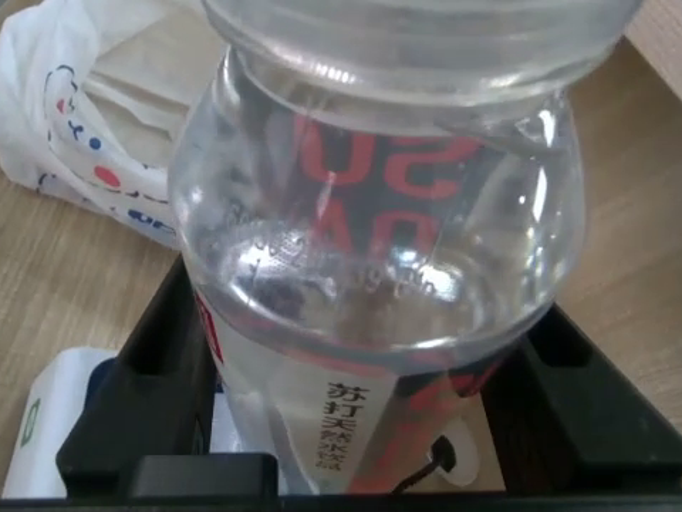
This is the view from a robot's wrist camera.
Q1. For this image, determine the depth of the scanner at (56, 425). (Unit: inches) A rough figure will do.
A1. About 6in from the camera.

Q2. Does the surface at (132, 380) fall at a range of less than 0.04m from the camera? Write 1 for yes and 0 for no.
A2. 0

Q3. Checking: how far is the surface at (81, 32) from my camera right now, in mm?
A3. Somewhere near 227mm.

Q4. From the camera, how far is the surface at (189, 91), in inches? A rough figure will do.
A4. Around 14in.

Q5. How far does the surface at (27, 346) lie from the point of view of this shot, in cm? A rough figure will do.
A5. I'd estimate 21cm.

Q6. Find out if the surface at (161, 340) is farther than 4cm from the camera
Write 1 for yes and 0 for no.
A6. 1

